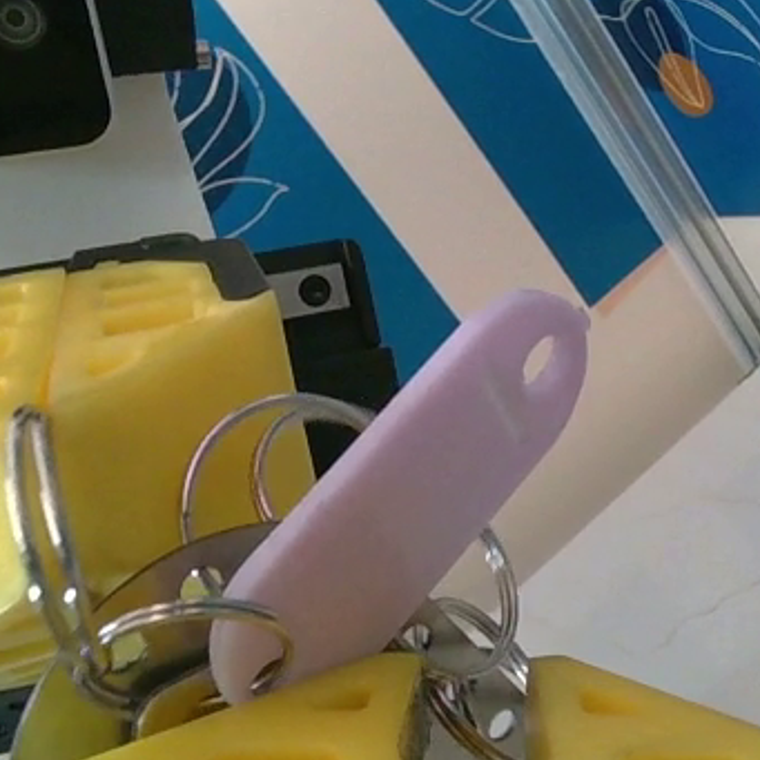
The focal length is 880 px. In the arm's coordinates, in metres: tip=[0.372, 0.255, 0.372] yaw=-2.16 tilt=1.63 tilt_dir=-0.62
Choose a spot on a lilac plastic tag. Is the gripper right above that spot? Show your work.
Lilac plastic tag: pixel (402, 504)
Where the gripper would land: (476, 694)
Offset right in the image ≈ 0.007 m (measured parallel to the ground, though from here the point appears left of the landing spot)
Offset up in the image ≈ 0.000 m
Image right, in the arm's axes = (cos(yaw), sin(yaw)) = (cos(-2.16), sin(-2.16)) = (-0.556, -0.831)
Image up, in the arm's axes = (-sin(yaw), cos(yaw)) = (0.831, -0.556)
Move = offset right * image right + offset up * image up = 0.007 * (-0.556, -0.831) + 0.000 * (0.831, -0.556) = (-0.004, -0.006) m
New position = tip + move = (0.372, 0.255) + (-0.004, -0.006) = (0.368, 0.249) m
Length of the move = sqrt((-0.004)^2 + (-0.006)^2) = 0.007 m
Lined up (within 0.02 m)? 0.007 < 0.02, so yes
